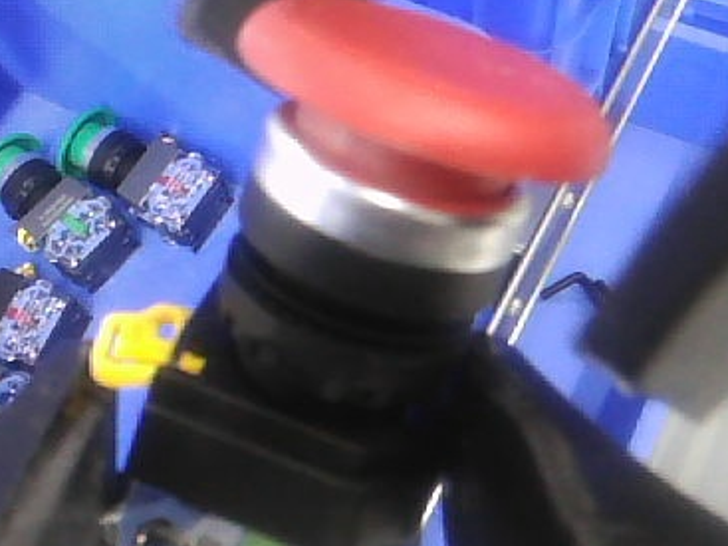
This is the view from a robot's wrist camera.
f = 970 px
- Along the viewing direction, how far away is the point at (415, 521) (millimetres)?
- ~112 millimetres
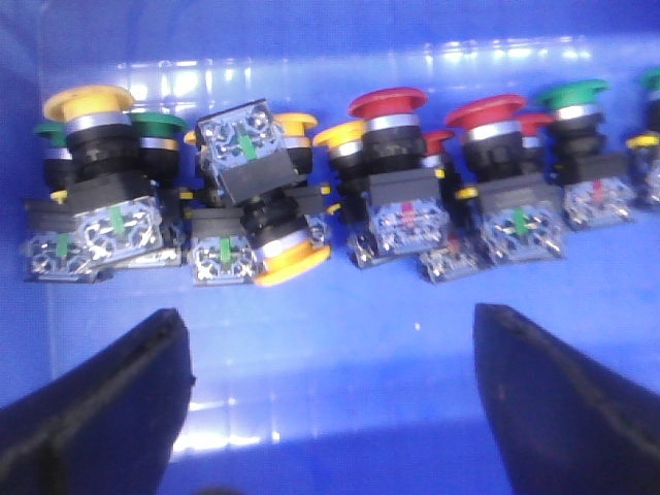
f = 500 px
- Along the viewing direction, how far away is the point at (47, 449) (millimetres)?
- ~61 millimetres
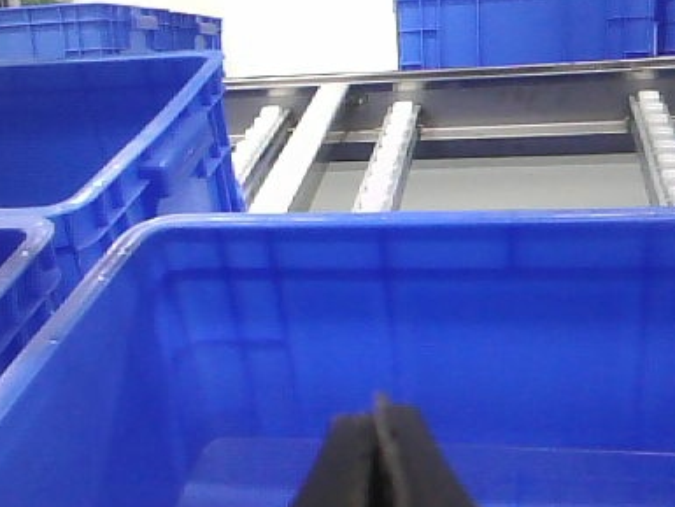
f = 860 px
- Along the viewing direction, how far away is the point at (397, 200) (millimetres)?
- ~913 millimetres
